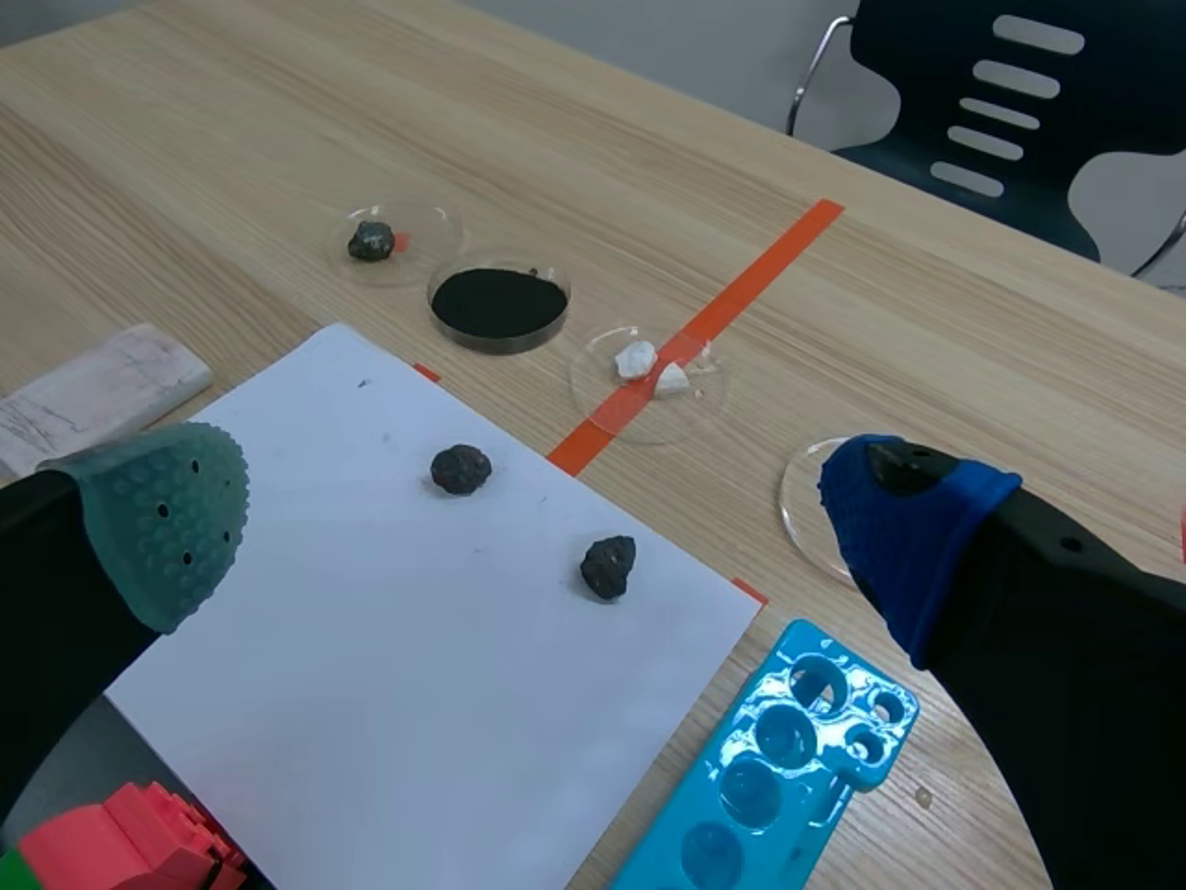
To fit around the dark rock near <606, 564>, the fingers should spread 21 millimetres.
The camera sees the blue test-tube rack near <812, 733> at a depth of 234 millimetres.
